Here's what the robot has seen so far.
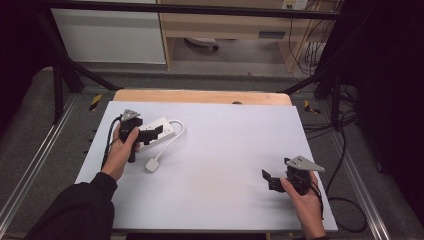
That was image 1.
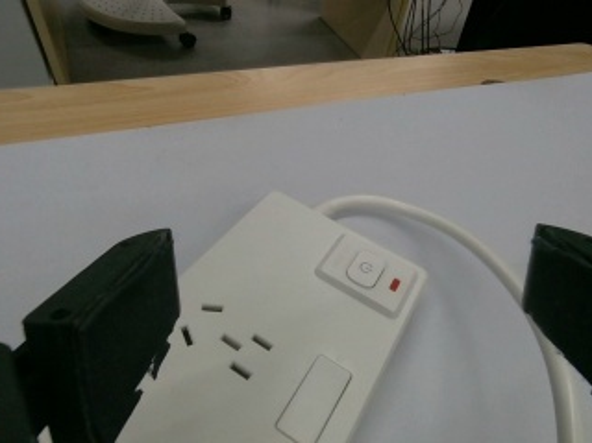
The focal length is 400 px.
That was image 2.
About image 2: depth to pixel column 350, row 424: 131mm
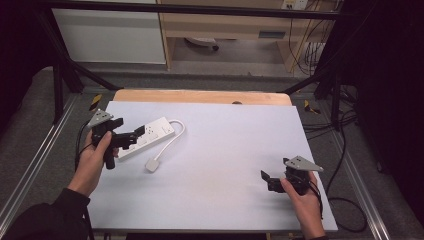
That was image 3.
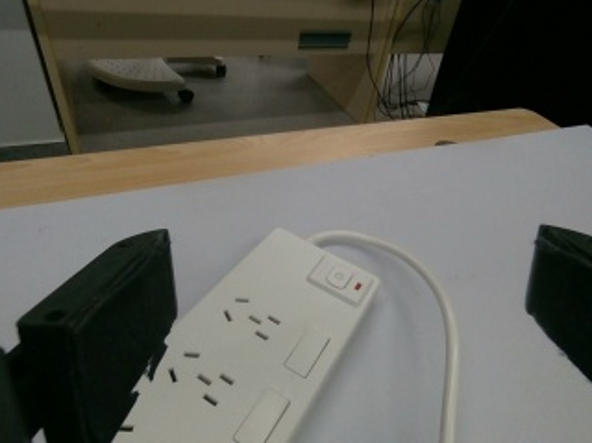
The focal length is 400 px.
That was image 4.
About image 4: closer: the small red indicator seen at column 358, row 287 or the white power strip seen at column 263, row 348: the white power strip
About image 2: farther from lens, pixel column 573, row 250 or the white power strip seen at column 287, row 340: the white power strip seen at column 287, row 340
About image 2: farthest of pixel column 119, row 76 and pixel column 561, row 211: pixel column 119, row 76
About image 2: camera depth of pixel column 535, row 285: 86mm
